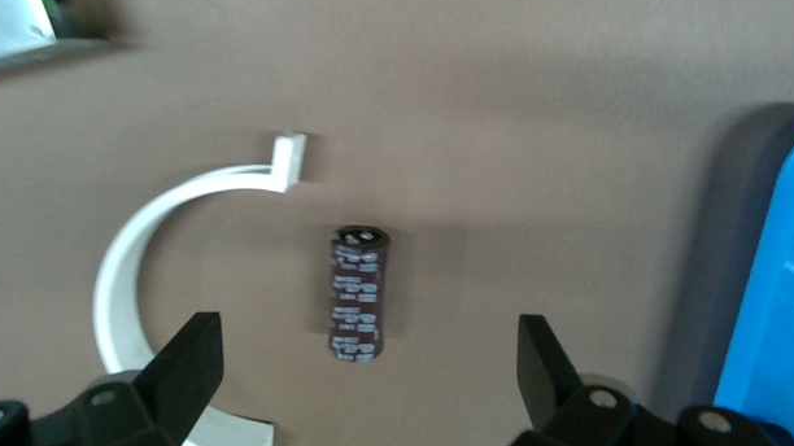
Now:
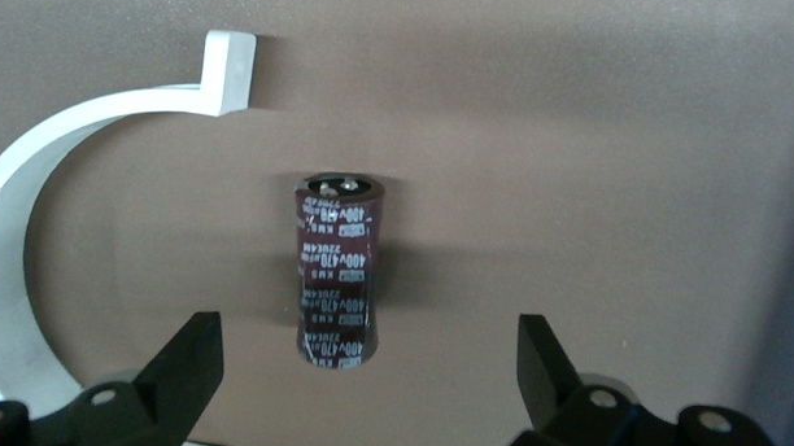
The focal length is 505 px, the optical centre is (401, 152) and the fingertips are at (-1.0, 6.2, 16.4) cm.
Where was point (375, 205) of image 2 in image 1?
[384, 251]
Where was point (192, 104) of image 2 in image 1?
[266, 185]
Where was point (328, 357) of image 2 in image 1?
[350, 353]
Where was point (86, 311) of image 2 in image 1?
[176, 321]
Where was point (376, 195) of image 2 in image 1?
[385, 243]
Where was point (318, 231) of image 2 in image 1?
[345, 267]
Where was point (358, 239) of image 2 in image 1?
[372, 273]
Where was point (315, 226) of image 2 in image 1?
[344, 264]
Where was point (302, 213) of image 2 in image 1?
[335, 255]
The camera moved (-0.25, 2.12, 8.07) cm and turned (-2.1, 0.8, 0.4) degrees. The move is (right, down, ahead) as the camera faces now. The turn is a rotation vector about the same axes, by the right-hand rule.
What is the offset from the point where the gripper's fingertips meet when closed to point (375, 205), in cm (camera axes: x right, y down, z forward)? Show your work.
Match in image 1: (384, 251)
Lens distortion: small
Without the rotation = (384, 251) rotated by (2.1, -0.8, -0.4) degrees = (378, 232)
Disparity in y = 232 − 205 = 27 px
Pixels from centre = 232 − 152 = 80 px
Depth = (focal length × move down − pixels from centre × move ahead) / disparity = (505 × 2.12 − 80 × 8.07) / 27 = (1070.6 − 645.6) / 27 = 425 / 27 = 15.7 cm
Right of the camera = (x − centre x) × depth / focal length = (375 − 401) × 15.7 / 505 = -0.8 cm
Down from the camera = (y − centre y) × depth / focal length = (205 − 152) × 15.7 / 505 = 1.6 cm
From the fingertips = (right, down, depth) − fingertips = (-0.8, 1.6, 15.7) − (-1.0, 6.2, 16.4) = (0.2, -4.6, -0.7) cm
Between the fingers? no
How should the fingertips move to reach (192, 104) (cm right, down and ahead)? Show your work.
Match in image 1: (266, 185)
Lens distortion: small
Without the rotation = (266, 185) rotated by (2.1, -0.8, -0.4) degrees = (259, 168)
Disparity in x = 259 − 192 = 67 px
Pixels from centre = 259 − 401 = -142 px
Depth = (focal length × move right − pixels from centre × move ahead) / disparity = (505 × (-0.25) − (-142) × 8.07) / 67 = (-126.25 − (-1145.94)) / 67 = 1019.69 / 67 = 15.2 cm
Right of the camera = (x − centre x) × depth / focal length = (192 − 401) × 15.2 / 505 = -6.3 cm
Down from the camera = (y − centre y) × depth / focal length = (104 − 152) × 15.2 / 505 = -1.4 cm
From the fingertips = (right, down, depth) − fingertips = (-6.3, -1.4, 15.2) − (-1.0, 6.2, 16.4) = (-5.3, -7.6, -1.2) cm
Between the fingers? no
